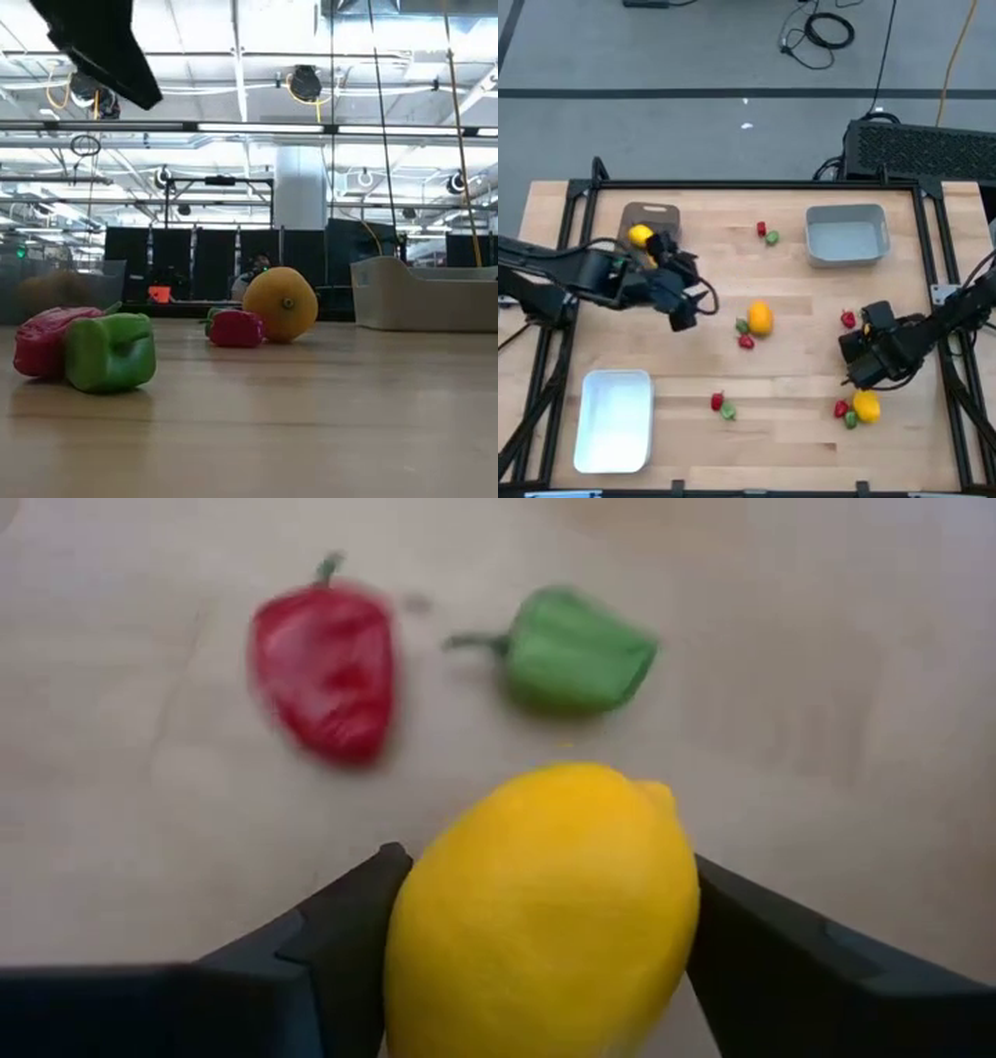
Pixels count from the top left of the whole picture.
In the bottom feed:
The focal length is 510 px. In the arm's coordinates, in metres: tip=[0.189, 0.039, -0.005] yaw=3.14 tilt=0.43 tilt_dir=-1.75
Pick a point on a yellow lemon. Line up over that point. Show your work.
Yellow lemon: pixel (544, 918)
Going straight down, the gripper lands at: (551, 866)
Gap right in the image ≈ -0.007 m
Gap up in the image ≈ -0.004 m
Image right, in the arm's axes = (cos(yaw), sin(yaw)) = (cos(3.14), sin(3.14)) = (-1.000, 0.002)
Image up, in the arm's axes = (-sin(yaw), cos(yaw)) = (-0.002, -1.000)
Move = gap right · image right + gap up · image up = -0.007 · (-1.000, 0.002) + (-0.004) · (-0.002, -1.000) = (0.007, 0.004) m
New position = tip + move = (0.189, 0.039) + (0.007, 0.004) = (0.196, 0.043) m
Distance to move = √(0.007² + 0.004²) = 0.008 m
Lined up before moving (within 0.02 m)? 0.008 < 0.02, so yes
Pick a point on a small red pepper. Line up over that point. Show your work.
Small red pepper: pixel (323, 666)
Going straight down, the gripper lands at: (551, 866)
Gap right in the image ≈ -0.046 m
Gap up in the image ≈ 0.040 m
Image right, in the arm's axes = (cos(yaw), sin(yaw)) = (cos(3.14), sin(3.14)) = (-1.000, 0.002)
Image up, in the arm's axes = (-sin(yaw), cos(yaw)) = (-0.002, -1.000)
Move = gap right · image right + gap up · image up = -0.046 · (-1.000, 0.002) + 0.040 · (-0.002, -1.000) = (0.046, -0.040) m
New position = tip + move = (0.189, 0.039) + (0.046, -0.040) = (0.235, -0.001) m
Distance to move = √(0.046² + (-0.040)²) = 0.061 m
Lined up before moving (within 0.02 m)? 0.061 ≥ 0.02, so no
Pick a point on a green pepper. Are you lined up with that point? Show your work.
Green pepper: pixel (572, 647)
Going straight down, the gripper lands at: (551, 866)
Gap right in the image ≈ 0.003 m
Gap up in the image ≈ 0.045 m
Image right, in the arm's axes = (cos(yaw), sin(yaw)) = (cos(3.14), sin(3.14)) = (-1.000, 0.002)
Image up, in the arm's axes = (-sin(yaw), cos(yaw)) = (-0.002, -1.000)
Move = gap right · image right + gap up · image up = 0.003 · (-1.000, 0.002) + 0.045 · (-0.002, -1.000) = (-0.003, -0.045) m
New position = tip + move = (0.189, 0.039) + (-0.003, -0.045) = (0.186, -0.006) m
Distance to move = √((-0.003)² + (-0.045)²) = 0.045 m
Lined up (within 0.02 m)? 0.045 ≥ 0.02, so no
